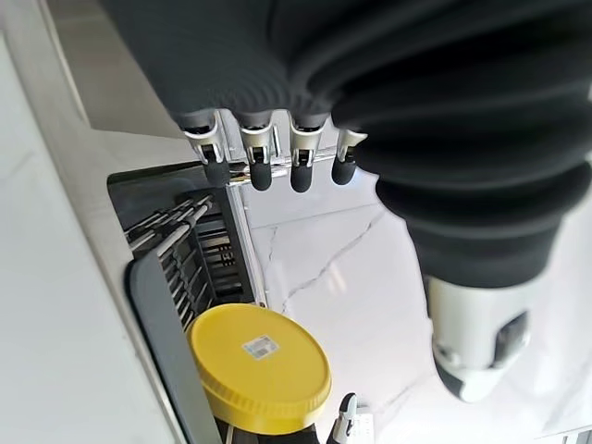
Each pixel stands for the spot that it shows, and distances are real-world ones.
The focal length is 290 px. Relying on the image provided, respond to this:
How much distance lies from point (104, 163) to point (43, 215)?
0.128ft

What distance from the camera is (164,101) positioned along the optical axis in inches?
3.05

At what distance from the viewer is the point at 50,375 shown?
3.01 inches

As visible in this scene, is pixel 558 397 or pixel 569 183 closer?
pixel 569 183

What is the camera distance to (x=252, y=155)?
0.531 feet

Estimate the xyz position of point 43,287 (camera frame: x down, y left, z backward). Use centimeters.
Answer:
(1.3, 7.1, -7.9)

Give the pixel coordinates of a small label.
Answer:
[260,347]

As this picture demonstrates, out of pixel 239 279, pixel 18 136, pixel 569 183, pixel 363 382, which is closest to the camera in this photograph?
pixel 569 183

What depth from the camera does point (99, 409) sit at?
9.1cm

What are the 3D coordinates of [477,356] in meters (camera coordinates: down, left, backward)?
(0.034, -0.051, -0.084)

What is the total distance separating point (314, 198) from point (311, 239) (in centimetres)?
9.5

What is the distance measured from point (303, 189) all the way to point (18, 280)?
0.486 feet

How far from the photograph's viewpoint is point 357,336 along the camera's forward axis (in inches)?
30.25

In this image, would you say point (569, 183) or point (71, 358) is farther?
point (71, 358)

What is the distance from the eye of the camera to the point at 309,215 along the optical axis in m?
0.642

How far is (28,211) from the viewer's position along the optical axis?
7.8 centimetres

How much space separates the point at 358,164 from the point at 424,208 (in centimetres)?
2.0

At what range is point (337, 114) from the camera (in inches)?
2.63
